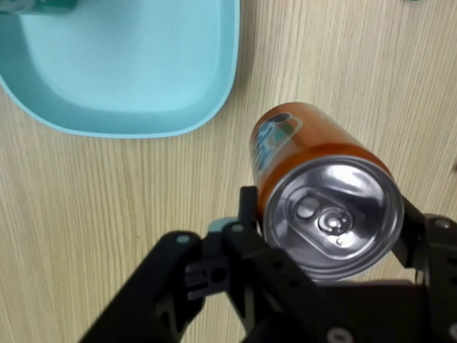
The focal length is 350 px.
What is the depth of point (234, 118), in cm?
32.4
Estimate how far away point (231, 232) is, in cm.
12.2
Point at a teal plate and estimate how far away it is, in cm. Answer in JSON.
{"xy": [115, 69], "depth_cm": 29.7}
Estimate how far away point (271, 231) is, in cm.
13.9
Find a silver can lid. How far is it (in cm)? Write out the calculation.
Location: (333, 216)
Edges: (287, 174), (384, 254)
Size in pixels = √((384 − 287)² + (254 − 174)²) = 126 px
Physical size ≈ 5.1 cm
Distance from the camera = focal length × physical size / size in pixels = 350 × 5.1 / 126 = 14.2 cm
